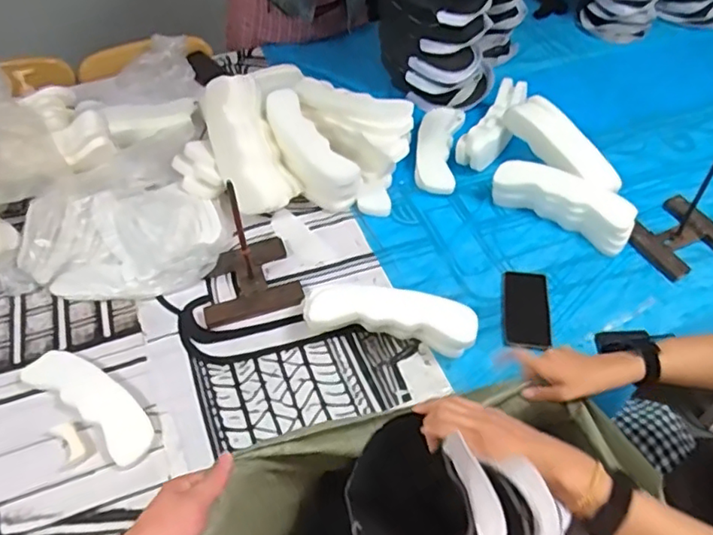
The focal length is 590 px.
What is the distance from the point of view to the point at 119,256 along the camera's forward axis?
107.1cm

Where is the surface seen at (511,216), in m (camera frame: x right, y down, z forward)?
(0.307, -0.101, 1.177)

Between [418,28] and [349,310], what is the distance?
72.7 cm

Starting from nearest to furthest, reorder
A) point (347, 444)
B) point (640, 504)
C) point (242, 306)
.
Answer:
point (640, 504) < point (347, 444) < point (242, 306)

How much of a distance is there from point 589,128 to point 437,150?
1.206ft

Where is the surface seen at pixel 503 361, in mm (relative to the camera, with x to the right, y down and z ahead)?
(223, 142, 902)

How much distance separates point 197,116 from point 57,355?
66.4cm

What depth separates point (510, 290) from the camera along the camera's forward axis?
1059mm

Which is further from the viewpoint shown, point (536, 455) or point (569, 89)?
point (569, 89)

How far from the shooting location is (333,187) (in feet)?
3.816

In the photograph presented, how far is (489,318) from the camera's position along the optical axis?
100.8 cm

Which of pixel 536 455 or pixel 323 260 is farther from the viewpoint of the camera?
pixel 323 260

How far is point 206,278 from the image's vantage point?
1.061 m

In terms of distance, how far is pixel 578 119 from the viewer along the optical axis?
54.06 inches

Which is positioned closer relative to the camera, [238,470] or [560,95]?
[238,470]

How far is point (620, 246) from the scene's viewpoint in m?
1.095

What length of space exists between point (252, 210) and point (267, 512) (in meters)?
0.620

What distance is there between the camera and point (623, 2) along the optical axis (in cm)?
160.5

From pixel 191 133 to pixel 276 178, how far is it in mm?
236

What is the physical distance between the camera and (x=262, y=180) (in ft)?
3.750

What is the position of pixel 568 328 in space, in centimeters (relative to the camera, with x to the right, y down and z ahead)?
(36.2, 10.5, 101.6)

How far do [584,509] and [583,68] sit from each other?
4.442 ft

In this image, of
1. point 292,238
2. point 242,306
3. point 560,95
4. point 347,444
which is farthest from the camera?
point 560,95
